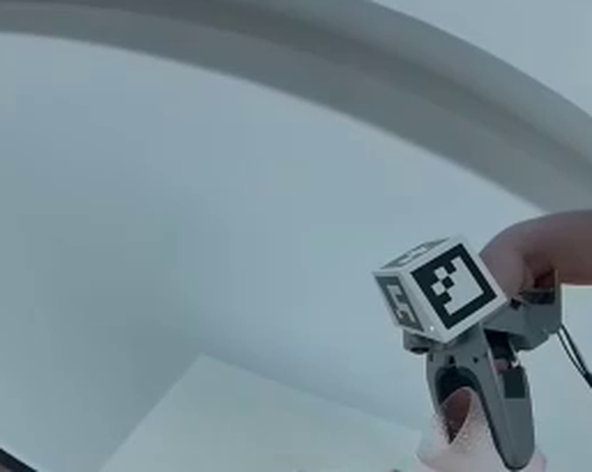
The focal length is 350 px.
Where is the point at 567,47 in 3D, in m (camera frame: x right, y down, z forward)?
(0.487, -0.375, 0.516)

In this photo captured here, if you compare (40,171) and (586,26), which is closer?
(586,26)

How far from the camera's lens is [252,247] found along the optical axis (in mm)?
727

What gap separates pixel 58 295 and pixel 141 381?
0.998 ft

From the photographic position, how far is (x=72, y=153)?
0.772 m

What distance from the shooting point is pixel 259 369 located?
727 millimetres

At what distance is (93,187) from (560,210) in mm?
1059

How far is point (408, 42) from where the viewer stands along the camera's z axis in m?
0.617

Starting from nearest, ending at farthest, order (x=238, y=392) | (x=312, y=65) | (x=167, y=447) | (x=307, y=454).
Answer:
(x=167, y=447) → (x=307, y=454) → (x=238, y=392) → (x=312, y=65)

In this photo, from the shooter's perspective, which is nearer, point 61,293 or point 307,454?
point 307,454

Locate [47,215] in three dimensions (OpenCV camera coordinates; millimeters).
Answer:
(-616, -72, 781)

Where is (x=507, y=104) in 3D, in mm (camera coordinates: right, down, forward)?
(426, -286, 640)

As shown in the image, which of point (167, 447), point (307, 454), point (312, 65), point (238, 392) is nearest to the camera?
point (167, 447)

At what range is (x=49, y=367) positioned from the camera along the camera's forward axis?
792 millimetres

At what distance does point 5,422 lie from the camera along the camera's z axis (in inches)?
32.34

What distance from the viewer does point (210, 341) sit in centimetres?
73.8

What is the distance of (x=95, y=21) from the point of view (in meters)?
0.765

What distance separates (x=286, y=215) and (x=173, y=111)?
1.114ft

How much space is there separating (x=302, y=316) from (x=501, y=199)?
493mm

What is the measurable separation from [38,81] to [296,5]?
0.670 m

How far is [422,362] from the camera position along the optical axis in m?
0.690

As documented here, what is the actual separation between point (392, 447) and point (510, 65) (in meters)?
0.729
